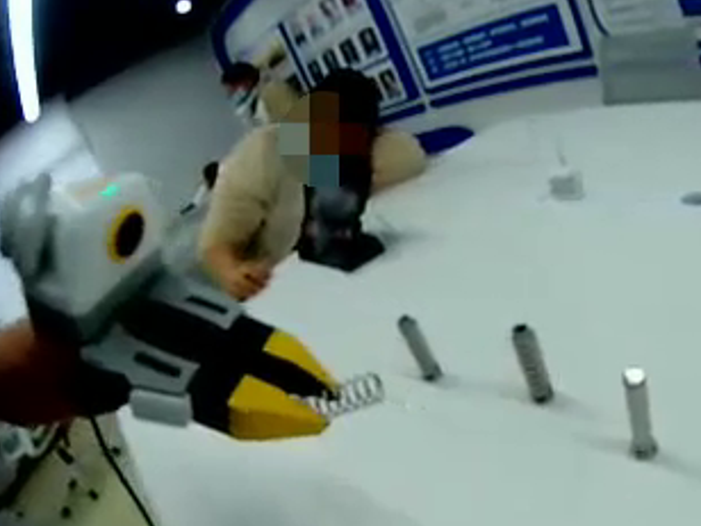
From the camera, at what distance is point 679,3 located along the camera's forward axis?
149.6 centimetres

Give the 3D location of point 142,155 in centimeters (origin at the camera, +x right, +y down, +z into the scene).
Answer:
(-204.2, -112.5, 428.8)

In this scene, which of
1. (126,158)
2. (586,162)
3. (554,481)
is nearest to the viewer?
(554,481)

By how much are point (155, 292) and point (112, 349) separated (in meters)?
0.045

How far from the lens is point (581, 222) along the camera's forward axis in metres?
0.495

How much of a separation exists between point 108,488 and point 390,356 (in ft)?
8.279

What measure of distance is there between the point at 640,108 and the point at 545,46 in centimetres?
150.8

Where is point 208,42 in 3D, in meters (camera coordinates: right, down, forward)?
(-1.610, -2.386, 4.572)

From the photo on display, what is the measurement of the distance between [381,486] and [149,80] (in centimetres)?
497.0

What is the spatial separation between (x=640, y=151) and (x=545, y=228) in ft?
0.936

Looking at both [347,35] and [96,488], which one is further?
[347,35]

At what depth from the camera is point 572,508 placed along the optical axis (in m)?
0.203

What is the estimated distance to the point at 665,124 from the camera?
728mm

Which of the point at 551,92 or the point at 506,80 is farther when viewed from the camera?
the point at 506,80

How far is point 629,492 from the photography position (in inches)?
7.58

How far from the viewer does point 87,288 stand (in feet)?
0.653

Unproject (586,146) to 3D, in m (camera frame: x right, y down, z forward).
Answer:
(0.388, -0.222, 0.750)

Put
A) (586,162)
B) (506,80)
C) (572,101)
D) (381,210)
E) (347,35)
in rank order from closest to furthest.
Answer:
(586,162) < (381,210) < (572,101) < (506,80) < (347,35)

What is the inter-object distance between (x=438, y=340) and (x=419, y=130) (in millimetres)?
2973

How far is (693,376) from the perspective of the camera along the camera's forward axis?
0.770ft

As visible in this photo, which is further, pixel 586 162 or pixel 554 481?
pixel 586 162

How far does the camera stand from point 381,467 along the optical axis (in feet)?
1.002

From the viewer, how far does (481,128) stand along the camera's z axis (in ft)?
9.140
